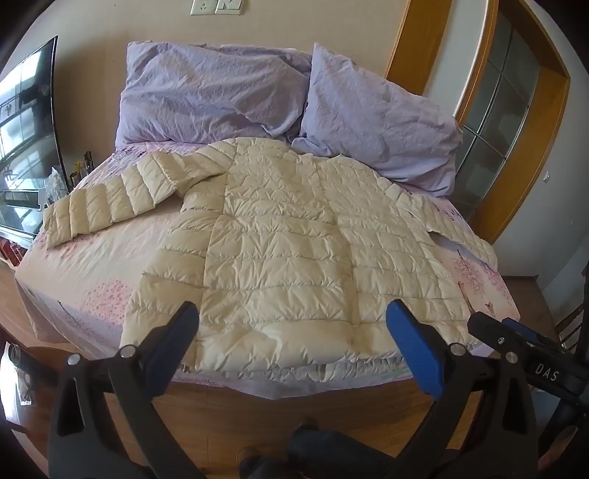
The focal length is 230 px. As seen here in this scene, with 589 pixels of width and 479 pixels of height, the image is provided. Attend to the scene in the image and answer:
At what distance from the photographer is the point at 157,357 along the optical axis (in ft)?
0.206

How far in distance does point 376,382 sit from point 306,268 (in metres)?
0.248

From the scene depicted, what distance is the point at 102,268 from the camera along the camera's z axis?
24.2 cm

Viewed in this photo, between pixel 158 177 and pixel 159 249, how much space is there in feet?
0.544

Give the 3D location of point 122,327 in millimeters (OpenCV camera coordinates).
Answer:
(-209, 106, 203)

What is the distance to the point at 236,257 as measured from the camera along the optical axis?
294 millimetres

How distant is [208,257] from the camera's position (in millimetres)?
283

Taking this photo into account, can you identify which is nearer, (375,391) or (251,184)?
(251,184)

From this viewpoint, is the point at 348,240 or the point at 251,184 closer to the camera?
the point at 348,240

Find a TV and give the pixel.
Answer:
(26,140)

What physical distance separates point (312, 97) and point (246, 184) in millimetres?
340

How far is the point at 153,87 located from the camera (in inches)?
17.37

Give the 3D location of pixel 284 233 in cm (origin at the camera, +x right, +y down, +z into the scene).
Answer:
(-1.3, -1.0, 32.9)

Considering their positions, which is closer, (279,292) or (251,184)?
(279,292)

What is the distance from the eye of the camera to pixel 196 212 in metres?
0.333

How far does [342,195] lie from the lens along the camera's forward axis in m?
0.487

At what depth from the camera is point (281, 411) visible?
2.434 ft

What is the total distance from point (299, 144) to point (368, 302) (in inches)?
19.63
